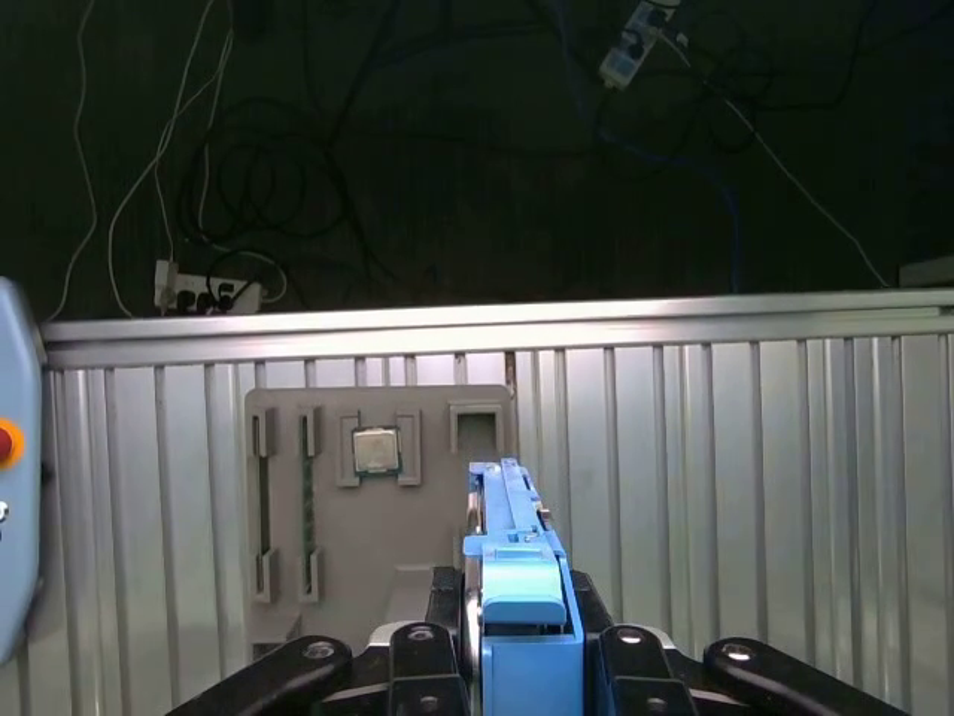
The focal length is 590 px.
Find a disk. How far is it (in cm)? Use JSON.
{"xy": [509, 522], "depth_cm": 16.3}
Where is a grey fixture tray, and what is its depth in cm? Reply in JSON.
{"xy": [371, 494], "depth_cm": 45.7}
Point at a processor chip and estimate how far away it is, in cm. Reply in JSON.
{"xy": [371, 449], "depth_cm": 44.7}
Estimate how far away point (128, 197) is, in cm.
127.4
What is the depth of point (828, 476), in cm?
47.7
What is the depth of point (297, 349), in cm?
46.4
